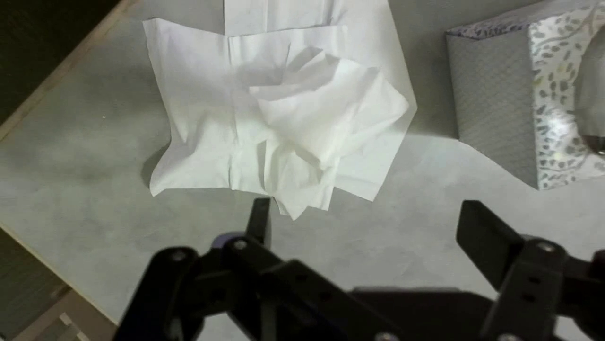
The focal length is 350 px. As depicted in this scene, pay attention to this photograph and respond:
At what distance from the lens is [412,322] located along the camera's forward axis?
84 mm

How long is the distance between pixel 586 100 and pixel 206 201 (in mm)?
345

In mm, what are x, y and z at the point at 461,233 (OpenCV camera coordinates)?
(71, 27, 157)

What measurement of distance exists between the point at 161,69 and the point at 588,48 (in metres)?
0.334

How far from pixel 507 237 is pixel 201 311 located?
0.361 ft

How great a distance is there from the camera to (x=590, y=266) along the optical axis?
0.366 feet

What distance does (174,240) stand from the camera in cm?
41.9

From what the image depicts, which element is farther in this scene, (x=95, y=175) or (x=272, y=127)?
(x=95, y=175)

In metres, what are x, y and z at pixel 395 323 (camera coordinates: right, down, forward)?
(0.022, 0.035, 0.082)

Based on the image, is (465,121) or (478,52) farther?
(465,121)

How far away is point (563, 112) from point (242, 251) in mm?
218

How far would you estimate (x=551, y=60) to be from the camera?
0.204 m

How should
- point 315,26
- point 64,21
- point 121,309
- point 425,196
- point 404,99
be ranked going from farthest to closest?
1. point 64,21
2. point 121,309
3. point 425,196
4. point 404,99
5. point 315,26

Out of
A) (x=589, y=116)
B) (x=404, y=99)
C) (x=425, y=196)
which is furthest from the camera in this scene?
(x=425, y=196)

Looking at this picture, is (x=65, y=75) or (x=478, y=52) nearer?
(x=478, y=52)

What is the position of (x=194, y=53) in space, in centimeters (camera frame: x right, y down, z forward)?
(-10.4, -11.3, 33.1)

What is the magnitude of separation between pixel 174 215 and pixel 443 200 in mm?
307

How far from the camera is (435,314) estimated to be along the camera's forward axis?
8.7cm

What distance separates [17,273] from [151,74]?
134.9 cm

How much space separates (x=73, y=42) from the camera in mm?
1025

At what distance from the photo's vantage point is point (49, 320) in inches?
29.40

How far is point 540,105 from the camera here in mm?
214

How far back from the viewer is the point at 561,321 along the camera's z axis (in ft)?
1.421
